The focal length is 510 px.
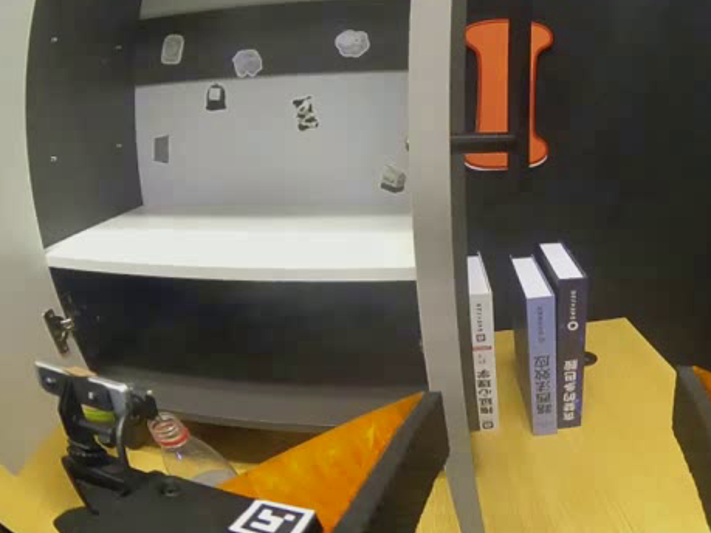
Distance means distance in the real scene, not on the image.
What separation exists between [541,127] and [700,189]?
39.3 centimetres

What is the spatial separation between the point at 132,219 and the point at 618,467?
2.622ft

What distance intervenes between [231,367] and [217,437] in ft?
0.47

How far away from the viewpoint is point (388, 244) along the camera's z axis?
0.55 metres

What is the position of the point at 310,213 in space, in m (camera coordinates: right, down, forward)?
(-0.068, -0.085, 0.729)

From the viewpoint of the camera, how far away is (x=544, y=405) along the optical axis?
65.4 centimetres

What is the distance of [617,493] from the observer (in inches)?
20.45

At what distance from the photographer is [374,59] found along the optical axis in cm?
68.7

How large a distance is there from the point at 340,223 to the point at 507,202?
16.26 inches

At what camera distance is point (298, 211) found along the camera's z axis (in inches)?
29.34

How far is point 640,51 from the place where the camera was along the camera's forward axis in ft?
2.49

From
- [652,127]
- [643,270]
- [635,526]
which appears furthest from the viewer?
[643,270]

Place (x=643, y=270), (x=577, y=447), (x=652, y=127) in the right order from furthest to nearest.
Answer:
(x=643, y=270)
(x=652, y=127)
(x=577, y=447)

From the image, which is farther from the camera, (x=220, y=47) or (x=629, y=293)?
(x=629, y=293)

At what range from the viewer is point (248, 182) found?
2.545ft

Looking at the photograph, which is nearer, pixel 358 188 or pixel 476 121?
pixel 358 188

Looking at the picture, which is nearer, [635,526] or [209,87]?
[635,526]

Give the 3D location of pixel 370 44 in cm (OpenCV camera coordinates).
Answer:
(0.4, -36.9, 67.8)

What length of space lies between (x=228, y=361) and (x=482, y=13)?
0.81 m

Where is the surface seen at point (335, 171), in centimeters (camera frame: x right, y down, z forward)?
(-3.4, -16.3, 75.9)

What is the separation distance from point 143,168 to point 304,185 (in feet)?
0.96

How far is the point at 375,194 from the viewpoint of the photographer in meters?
0.77

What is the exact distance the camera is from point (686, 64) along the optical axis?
0.75 meters
